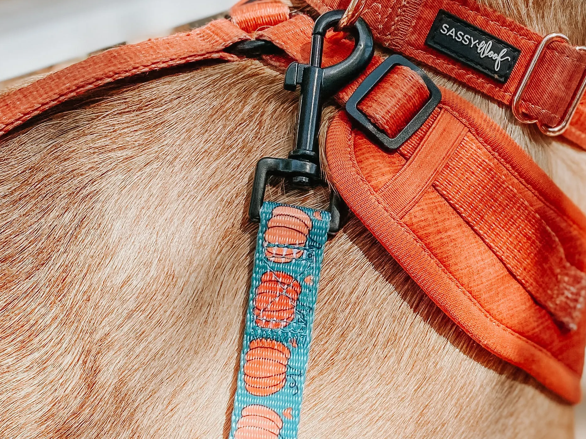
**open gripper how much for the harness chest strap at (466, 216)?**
0.053 meters.

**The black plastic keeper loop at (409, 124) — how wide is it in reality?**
0.024 meters.

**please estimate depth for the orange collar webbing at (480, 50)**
0.396 meters.

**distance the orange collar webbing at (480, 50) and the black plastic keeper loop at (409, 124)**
0.038 meters.

